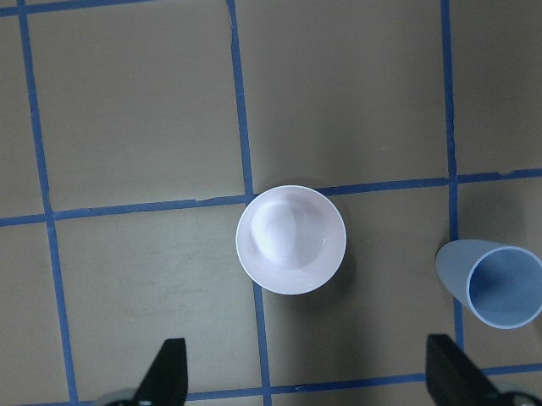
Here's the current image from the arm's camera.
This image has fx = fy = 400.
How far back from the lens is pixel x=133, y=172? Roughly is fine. From the look of it, pixel x=133, y=172 is 468 mm from the camera.
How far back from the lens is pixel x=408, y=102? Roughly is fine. From the look of it, pixel x=408, y=102 is 460 mm from the camera.
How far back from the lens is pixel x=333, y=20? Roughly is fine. From the look of it, pixel x=333, y=20 is 450 mm from the camera.
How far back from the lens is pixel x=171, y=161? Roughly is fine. From the look of it, pixel x=171, y=161 is 467 mm from the camera.
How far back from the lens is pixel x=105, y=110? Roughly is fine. From the look of it, pixel x=105, y=110 is 460 mm from the camera.
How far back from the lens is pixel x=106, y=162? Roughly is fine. From the look of it, pixel x=106, y=162 is 467 mm from the camera.
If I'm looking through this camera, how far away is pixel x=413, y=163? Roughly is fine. Relative to the camera, pixel x=413, y=163 sits at a depth of 468 mm.
